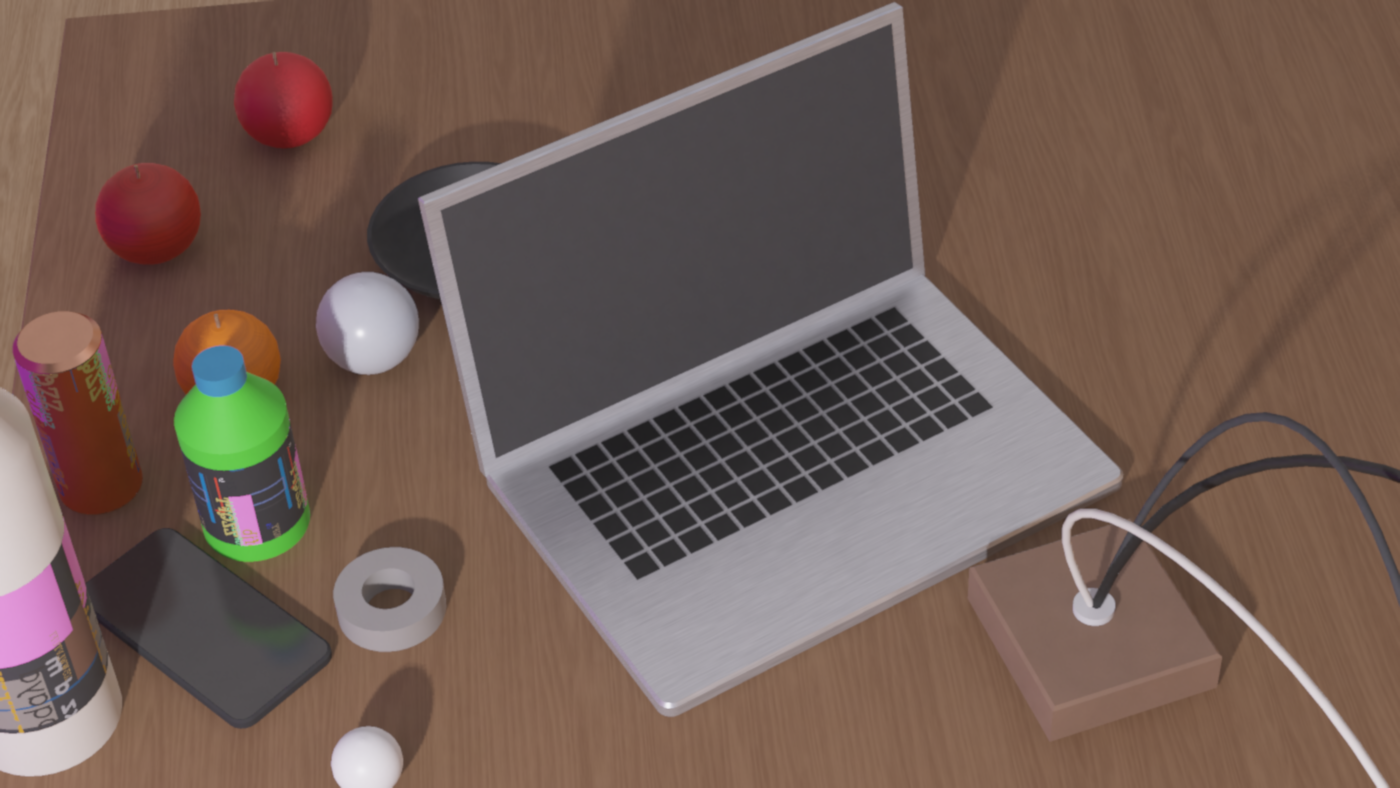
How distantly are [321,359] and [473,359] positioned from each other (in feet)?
0.61

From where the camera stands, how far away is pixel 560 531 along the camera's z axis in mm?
1539

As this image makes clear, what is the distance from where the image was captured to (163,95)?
73.91 inches

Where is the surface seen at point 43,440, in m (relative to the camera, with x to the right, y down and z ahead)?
(-0.403, 0.029, 1.540)

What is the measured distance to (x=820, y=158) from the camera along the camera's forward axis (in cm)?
159.1

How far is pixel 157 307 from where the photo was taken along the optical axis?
1.71 meters

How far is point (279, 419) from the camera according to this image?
4.903 feet

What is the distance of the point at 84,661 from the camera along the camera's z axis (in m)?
1.41

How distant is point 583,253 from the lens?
1.53 m

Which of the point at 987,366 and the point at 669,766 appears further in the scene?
the point at 987,366

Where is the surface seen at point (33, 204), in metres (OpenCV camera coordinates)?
(-0.734, -0.209, 2.759)

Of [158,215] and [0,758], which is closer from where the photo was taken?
[0,758]

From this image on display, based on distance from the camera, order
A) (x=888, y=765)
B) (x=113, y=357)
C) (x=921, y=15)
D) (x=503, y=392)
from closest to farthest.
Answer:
(x=888, y=765) < (x=503, y=392) < (x=113, y=357) < (x=921, y=15)

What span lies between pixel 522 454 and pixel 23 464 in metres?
0.37

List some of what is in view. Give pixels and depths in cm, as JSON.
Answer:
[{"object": "can", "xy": [78, 412], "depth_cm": 151.2}, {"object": "ball", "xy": [367, 759], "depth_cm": 139.3}]

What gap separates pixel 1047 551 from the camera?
1486 millimetres

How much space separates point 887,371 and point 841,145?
150mm
